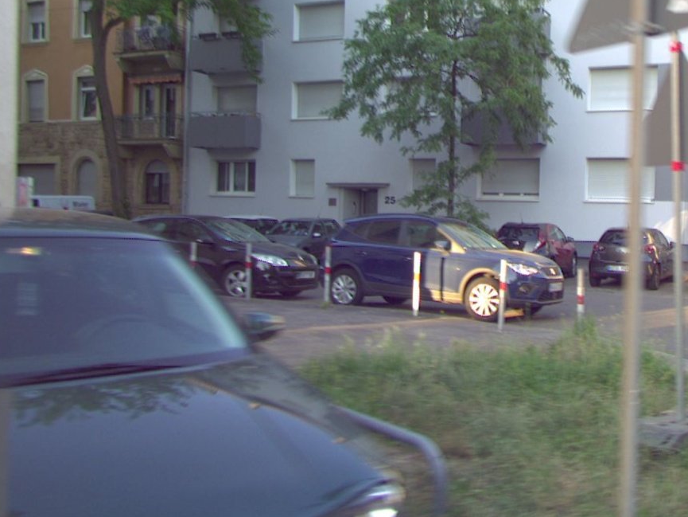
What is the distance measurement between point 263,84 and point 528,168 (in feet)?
35.8

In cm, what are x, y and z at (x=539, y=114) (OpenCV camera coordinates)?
(510, -358, 1989)

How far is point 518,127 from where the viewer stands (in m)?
22.2

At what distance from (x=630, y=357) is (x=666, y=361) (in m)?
0.35

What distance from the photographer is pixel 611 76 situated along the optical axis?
24.0 metres

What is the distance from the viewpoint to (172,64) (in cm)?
3239

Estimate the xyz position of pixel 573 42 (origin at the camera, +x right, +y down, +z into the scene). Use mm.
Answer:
(937, -844, 3094)

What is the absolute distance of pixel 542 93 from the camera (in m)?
21.3

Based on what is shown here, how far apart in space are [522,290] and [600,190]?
47.4 feet

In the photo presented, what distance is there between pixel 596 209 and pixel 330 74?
11.0 m

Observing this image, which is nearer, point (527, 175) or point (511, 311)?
point (511, 311)

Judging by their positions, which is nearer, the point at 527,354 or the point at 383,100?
the point at 527,354

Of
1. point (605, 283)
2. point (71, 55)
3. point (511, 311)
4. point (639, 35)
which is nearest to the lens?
point (639, 35)

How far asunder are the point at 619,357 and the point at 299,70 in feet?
79.3

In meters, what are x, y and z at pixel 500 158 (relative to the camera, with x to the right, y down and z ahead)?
(4.29, -2.60, 21.05)

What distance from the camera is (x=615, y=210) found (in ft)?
77.9

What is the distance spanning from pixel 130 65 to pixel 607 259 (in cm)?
2304

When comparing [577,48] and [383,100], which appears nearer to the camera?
[577,48]

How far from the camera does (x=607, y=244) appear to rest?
60.7ft

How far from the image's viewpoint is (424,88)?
19284mm

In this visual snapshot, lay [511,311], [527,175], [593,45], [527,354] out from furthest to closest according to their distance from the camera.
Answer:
[527,175] > [511,311] > [527,354] > [593,45]

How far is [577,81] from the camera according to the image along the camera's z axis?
24206mm

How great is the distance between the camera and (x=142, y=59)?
3394cm
